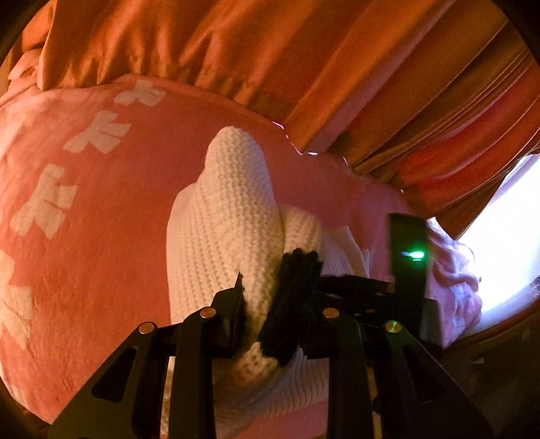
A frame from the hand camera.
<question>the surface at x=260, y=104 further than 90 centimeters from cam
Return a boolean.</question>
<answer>false</answer>
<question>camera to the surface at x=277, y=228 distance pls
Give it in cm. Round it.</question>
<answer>It's roughly 12 centimeters from the lens.</answer>
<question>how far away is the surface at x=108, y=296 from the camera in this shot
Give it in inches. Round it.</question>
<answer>The surface at x=108, y=296 sits about 6 inches away.</answer>
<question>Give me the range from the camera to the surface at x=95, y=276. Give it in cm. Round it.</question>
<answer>16 centimeters or so.</answer>
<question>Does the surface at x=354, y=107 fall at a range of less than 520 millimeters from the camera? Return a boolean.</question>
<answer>true</answer>
